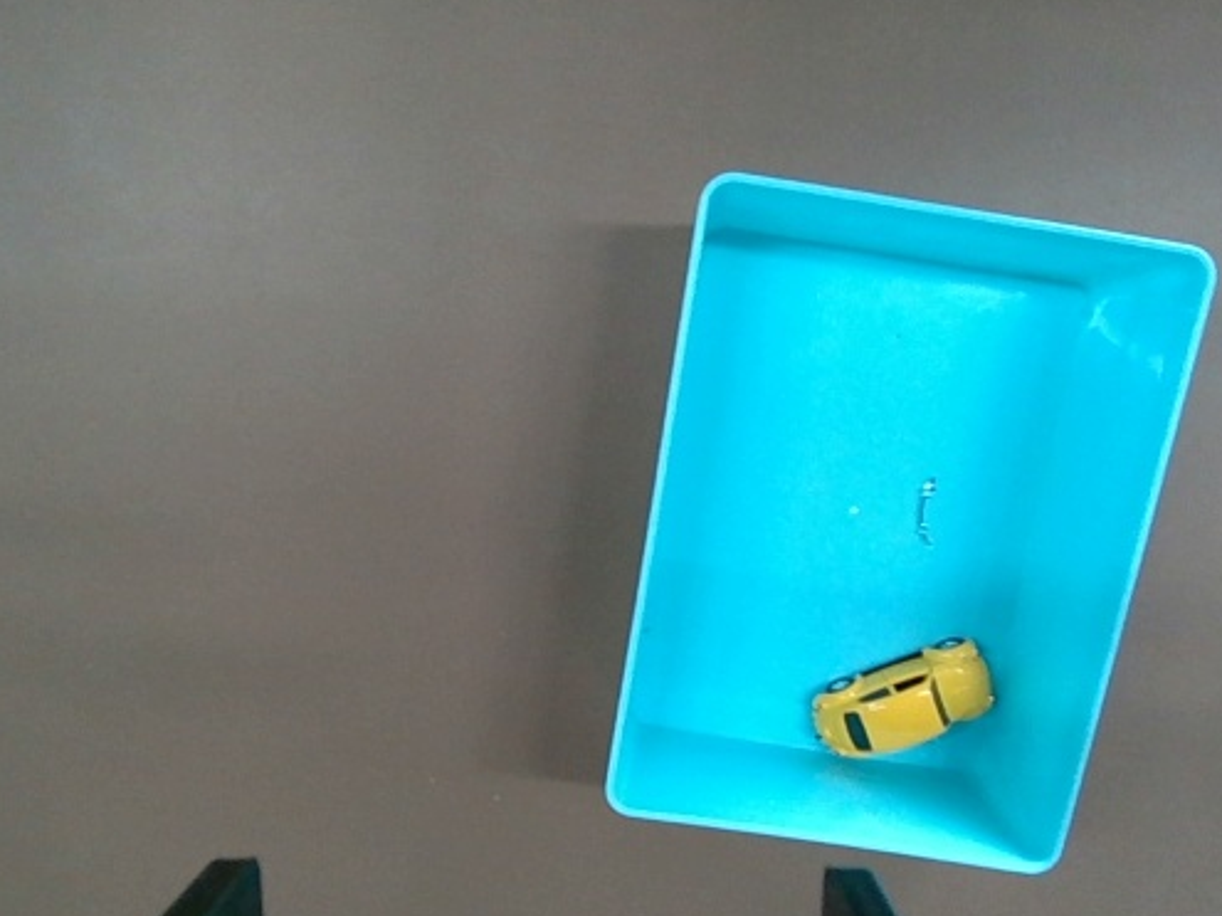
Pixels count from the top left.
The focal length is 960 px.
the car broader than 1 inch
True or false?
true
What is the longest measurement of the car in inches?
4.2 inches
How far is the bin at (855, 411) from the car at (902, 702) in inches?
6.8 inches
camera to the car distance pls
(in inches)
21.8 inches
